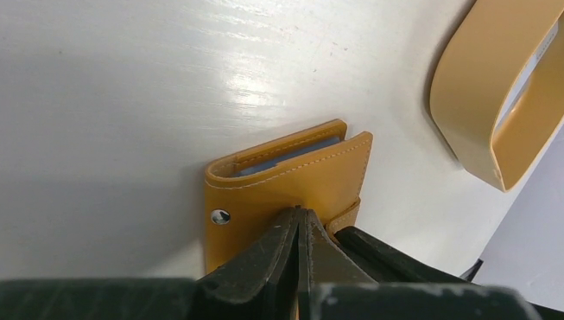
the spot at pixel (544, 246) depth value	65.7 centimeters
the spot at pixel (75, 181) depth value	10.2 centimeters
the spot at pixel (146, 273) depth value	13.6 centimeters
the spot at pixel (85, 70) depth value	9.1 centimeters
